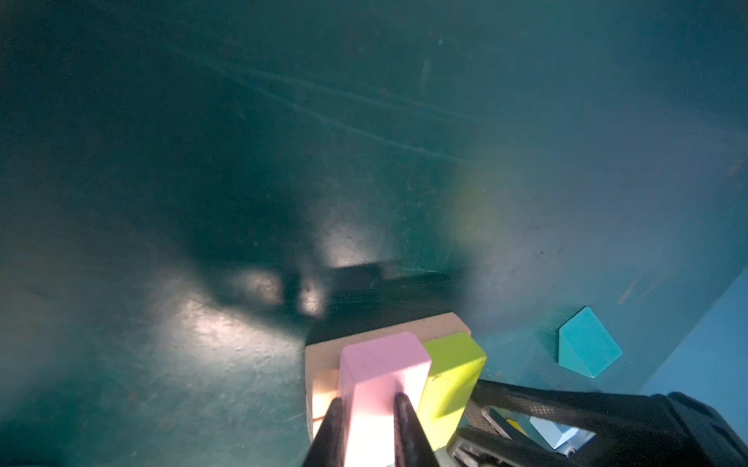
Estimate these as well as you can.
1. If the yellow cube at (458, 357) and the teal block at (588, 347) traded places, would the yellow cube at (458, 357) then be on the right or left of the teal block at (588, 347) in the photo?
right
2. To slide the teal block at (588, 347) toward the centre of the photo, which side of it should you push on, left or right?
right
